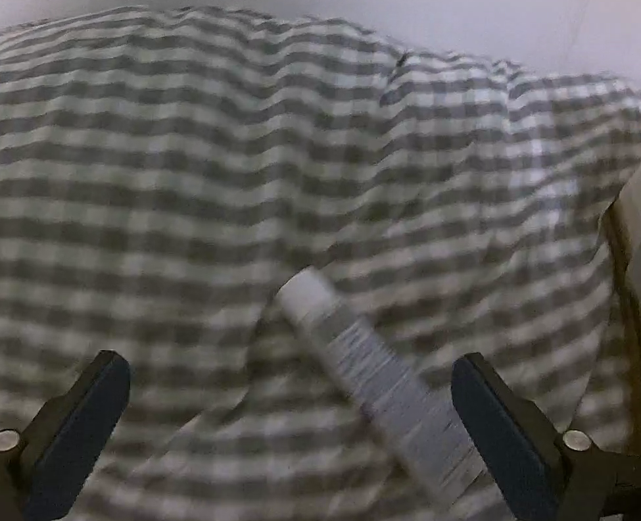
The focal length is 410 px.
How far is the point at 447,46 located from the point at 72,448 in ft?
1.052

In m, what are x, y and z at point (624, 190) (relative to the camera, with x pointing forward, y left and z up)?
(0.171, -0.166, 0.035)

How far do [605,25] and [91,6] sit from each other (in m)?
0.411

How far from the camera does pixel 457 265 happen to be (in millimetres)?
179

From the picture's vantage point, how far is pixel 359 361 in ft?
0.504

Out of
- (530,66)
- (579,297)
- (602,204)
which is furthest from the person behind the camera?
(530,66)

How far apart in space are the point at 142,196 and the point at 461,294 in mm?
144

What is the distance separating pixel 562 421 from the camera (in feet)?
0.480

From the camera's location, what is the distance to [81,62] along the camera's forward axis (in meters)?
0.160

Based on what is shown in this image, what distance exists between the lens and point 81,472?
0.071 meters

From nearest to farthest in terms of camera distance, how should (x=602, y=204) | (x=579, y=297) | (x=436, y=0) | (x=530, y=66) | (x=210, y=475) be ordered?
1. (x=210, y=475)
2. (x=579, y=297)
3. (x=602, y=204)
4. (x=436, y=0)
5. (x=530, y=66)

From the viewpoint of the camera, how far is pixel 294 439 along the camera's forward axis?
0.142 meters

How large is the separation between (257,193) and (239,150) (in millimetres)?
23

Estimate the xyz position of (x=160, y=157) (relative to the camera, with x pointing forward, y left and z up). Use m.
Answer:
(0.159, 0.068, 0.044)

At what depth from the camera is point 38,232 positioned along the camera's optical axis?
138 mm

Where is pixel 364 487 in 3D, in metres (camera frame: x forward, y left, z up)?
(0.133, -0.018, -0.084)

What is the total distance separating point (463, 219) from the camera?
0.190 meters

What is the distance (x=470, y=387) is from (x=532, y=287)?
0.330ft

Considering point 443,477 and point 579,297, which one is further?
point 579,297

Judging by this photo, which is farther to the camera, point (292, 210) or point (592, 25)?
point (592, 25)

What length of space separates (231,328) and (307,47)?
155 millimetres

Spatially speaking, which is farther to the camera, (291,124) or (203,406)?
(291,124)

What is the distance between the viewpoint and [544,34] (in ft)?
0.822
